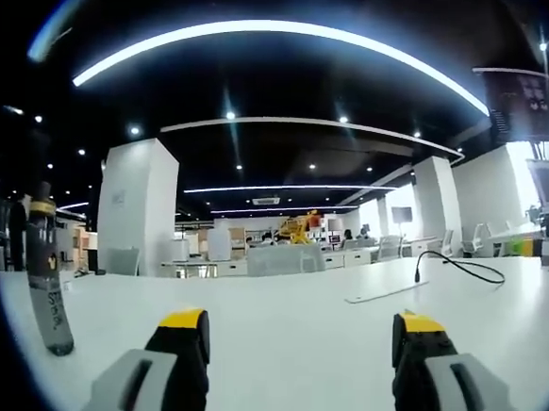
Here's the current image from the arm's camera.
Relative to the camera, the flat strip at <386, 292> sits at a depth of 45.7 centimeters.
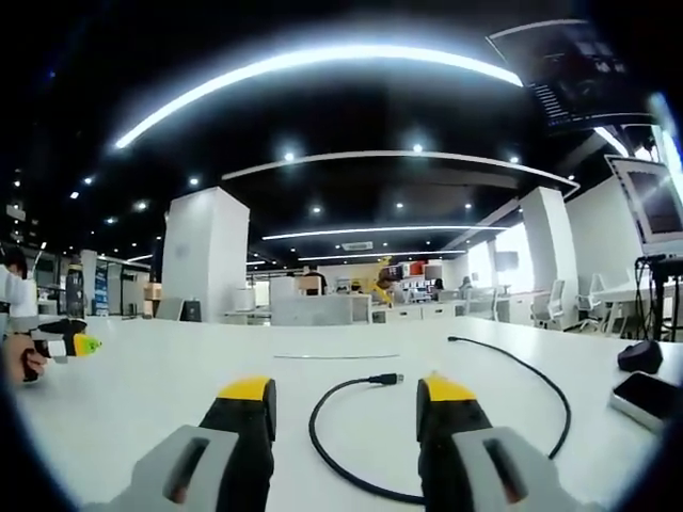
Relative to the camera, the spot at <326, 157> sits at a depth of 263.6 centimeters.
